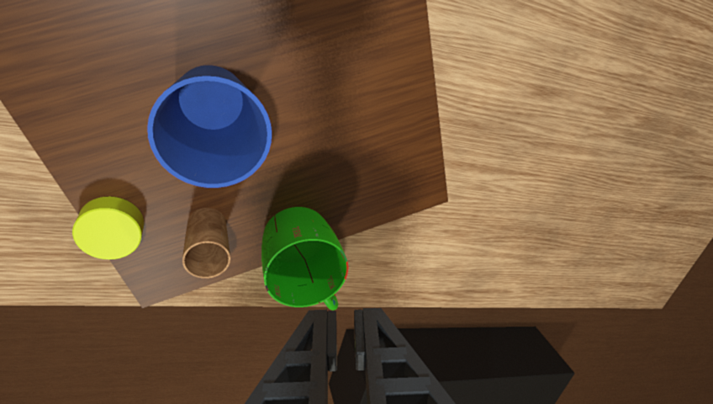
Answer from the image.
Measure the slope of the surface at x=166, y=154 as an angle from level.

81 degrees

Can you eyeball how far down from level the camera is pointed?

56 degrees

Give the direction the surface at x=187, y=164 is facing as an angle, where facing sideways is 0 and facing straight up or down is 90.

9 degrees

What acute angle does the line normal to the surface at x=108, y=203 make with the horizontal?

0 degrees

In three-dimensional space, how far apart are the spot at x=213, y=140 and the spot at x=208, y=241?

3.3 in

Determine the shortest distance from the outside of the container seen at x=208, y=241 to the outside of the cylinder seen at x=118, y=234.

1.4 in

